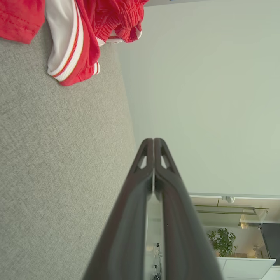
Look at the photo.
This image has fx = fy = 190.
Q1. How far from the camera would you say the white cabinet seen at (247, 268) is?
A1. 127.6 inches.

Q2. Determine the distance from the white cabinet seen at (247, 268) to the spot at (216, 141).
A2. 141.9 inches.

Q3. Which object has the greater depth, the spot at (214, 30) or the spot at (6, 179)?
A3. The spot at (214, 30).

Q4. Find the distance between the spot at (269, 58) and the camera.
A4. 24.5 inches.

